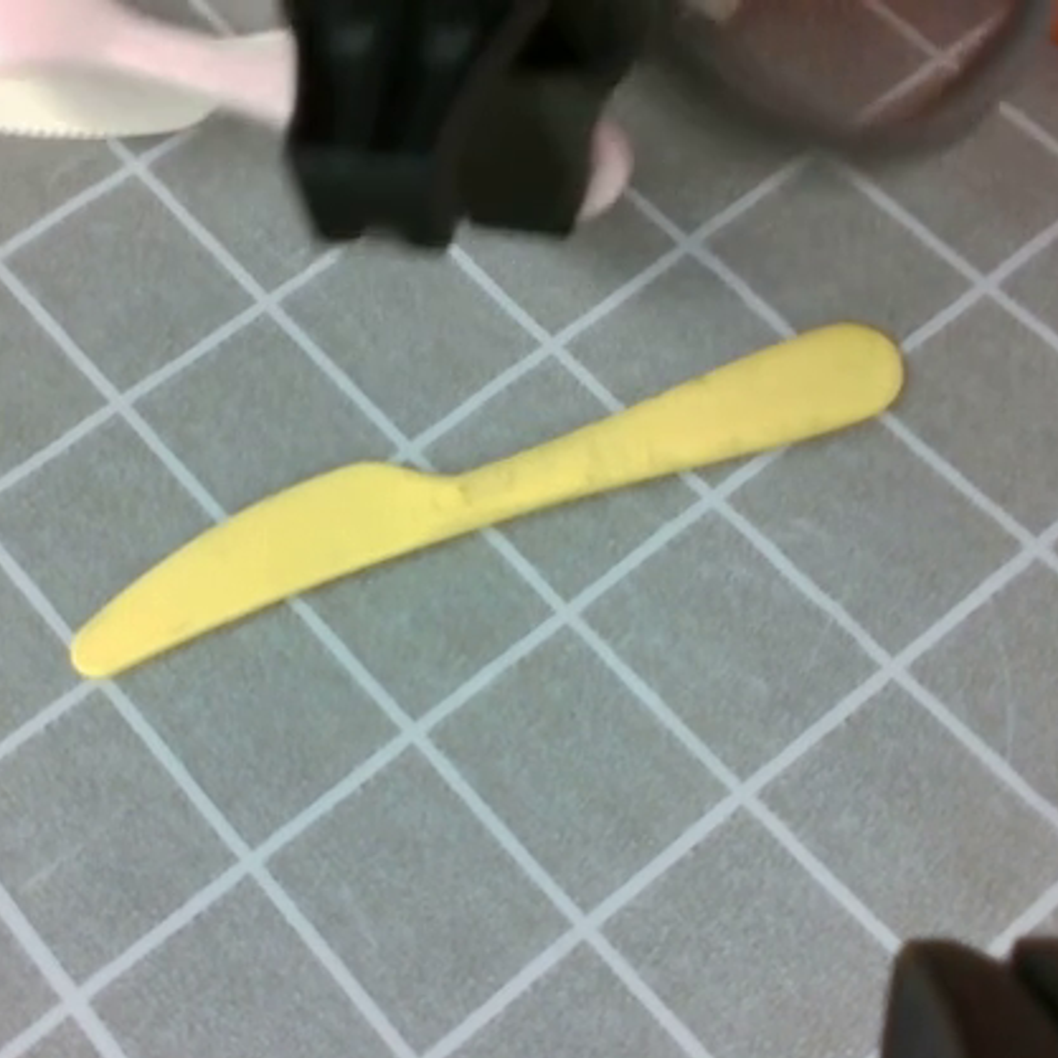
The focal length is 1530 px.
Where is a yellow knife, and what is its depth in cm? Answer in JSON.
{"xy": [353, 518], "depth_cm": 31.2}
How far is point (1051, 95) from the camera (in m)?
0.35
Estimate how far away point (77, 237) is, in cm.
34.7
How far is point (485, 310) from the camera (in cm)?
33.5
